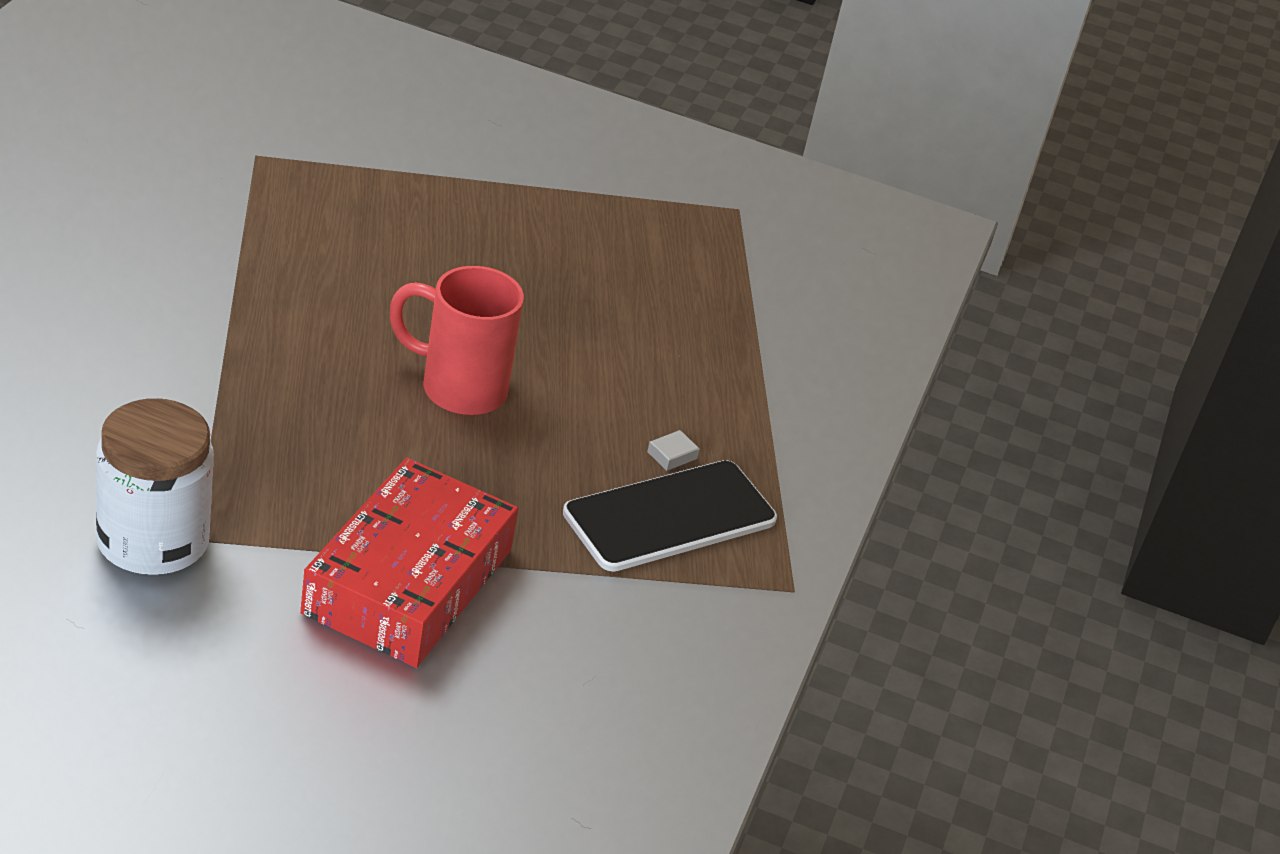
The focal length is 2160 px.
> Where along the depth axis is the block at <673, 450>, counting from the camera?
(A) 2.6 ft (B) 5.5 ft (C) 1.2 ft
B
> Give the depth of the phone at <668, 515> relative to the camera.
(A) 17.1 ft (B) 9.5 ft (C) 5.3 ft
C
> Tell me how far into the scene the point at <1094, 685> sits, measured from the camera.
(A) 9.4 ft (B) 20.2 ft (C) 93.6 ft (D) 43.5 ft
A
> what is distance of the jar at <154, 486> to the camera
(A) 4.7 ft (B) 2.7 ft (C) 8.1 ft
A
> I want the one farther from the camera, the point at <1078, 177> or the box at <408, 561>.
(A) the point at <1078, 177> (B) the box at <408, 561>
A
